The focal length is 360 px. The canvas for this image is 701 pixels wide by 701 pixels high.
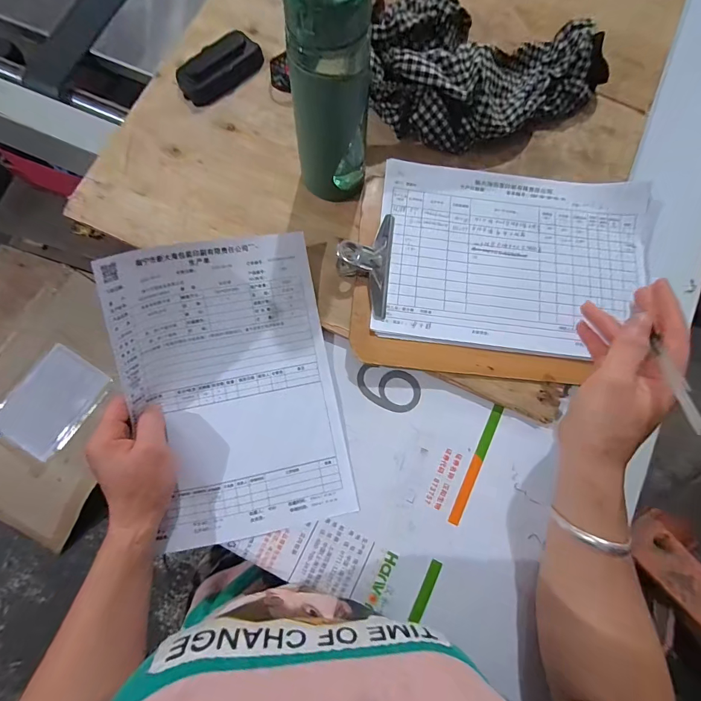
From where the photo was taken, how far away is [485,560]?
1.159ft

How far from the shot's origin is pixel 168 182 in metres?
0.421

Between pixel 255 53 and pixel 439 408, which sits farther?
pixel 255 53

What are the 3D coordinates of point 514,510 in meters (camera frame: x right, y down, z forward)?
(0.164, 0.161, 0.364)

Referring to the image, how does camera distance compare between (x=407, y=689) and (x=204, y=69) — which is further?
(x=204, y=69)

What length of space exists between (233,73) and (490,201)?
34.8cm

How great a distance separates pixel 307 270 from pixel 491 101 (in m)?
0.286

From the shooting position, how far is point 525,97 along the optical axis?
0.413m

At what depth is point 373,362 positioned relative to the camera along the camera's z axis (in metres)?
0.374

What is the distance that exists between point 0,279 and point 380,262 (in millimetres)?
1388

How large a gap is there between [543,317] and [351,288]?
20.9cm

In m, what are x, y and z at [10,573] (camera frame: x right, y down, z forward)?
(-1.121, 0.735, 1.197)

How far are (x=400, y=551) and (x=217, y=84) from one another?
1.865ft

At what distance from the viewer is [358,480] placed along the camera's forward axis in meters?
0.364

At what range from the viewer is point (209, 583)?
0.453 m

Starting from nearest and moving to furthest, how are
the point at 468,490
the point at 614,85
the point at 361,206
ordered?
the point at 468,490 → the point at 361,206 → the point at 614,85

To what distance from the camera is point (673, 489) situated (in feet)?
4.014

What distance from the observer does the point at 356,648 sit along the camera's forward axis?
200mm

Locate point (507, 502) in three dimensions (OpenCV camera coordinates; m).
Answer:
(0.158, 0.153, 0.365)

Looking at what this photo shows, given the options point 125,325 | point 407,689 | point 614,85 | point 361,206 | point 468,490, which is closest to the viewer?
point 407,689

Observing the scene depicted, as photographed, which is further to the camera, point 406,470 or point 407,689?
point 406,470

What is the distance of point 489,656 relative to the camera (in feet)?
1.098

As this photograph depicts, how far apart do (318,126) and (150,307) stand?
22.3 centimetres
